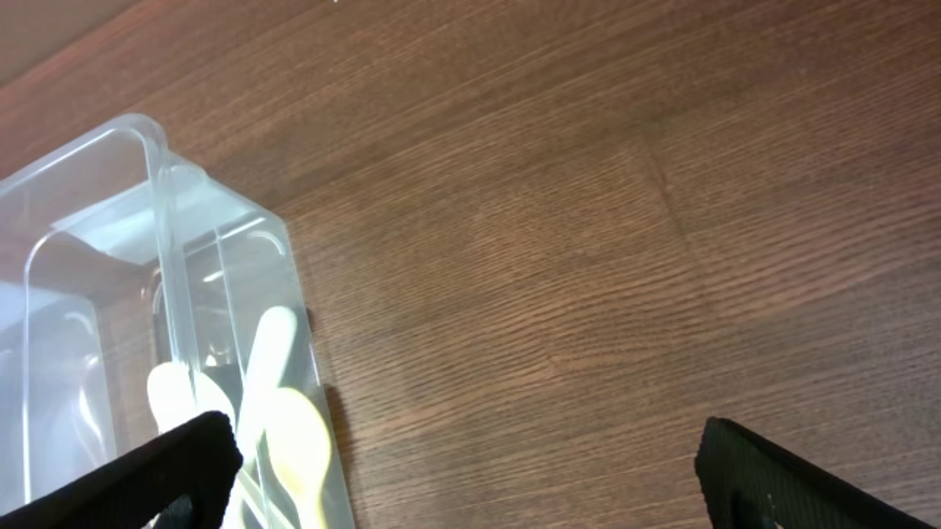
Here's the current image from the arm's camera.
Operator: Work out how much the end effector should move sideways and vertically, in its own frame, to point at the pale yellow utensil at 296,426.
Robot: left: 9.0 centimeters; down: 11.1 centimeters
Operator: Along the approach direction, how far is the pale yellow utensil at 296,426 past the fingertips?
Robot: 11.9 centimeters
